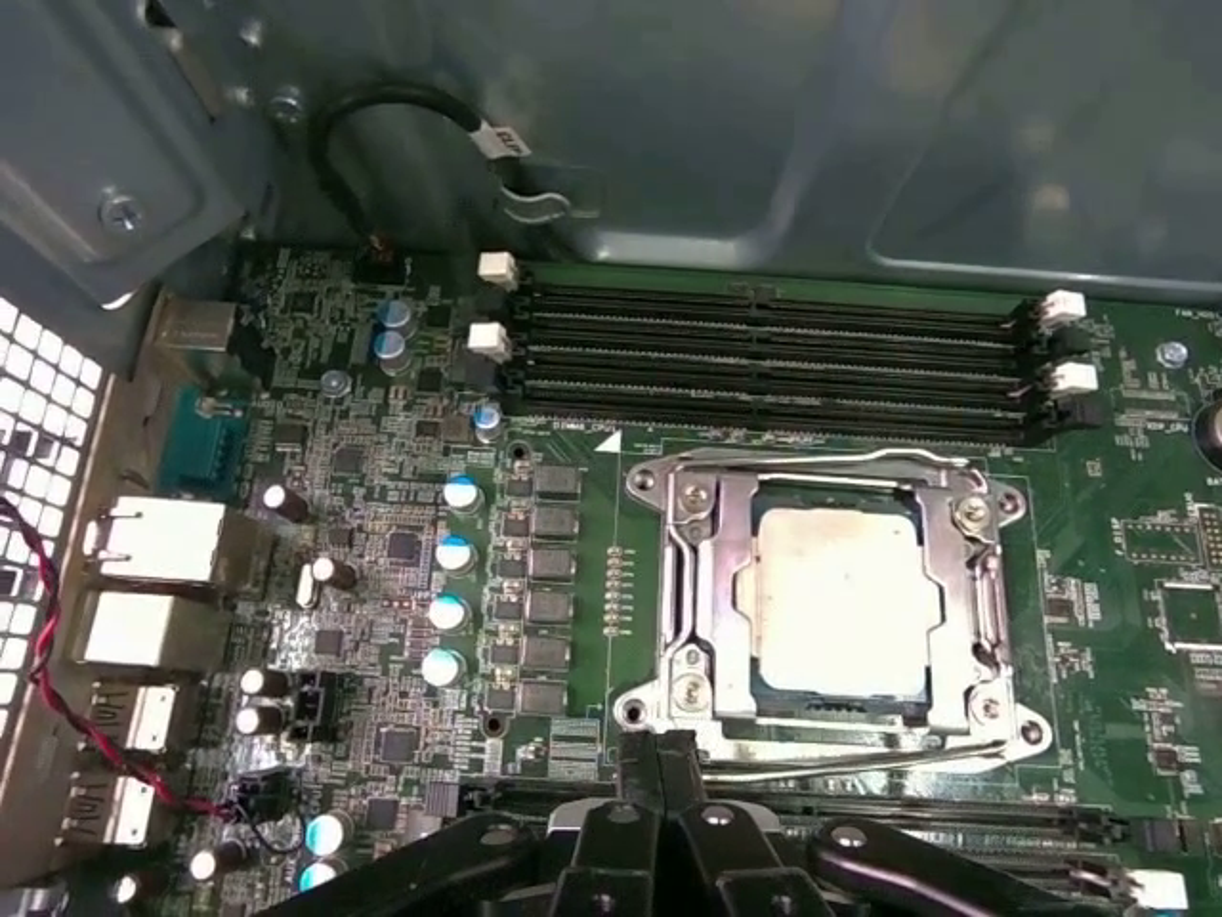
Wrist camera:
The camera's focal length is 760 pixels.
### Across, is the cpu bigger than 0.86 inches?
yes

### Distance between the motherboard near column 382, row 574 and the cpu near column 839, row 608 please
about 4.4 inches

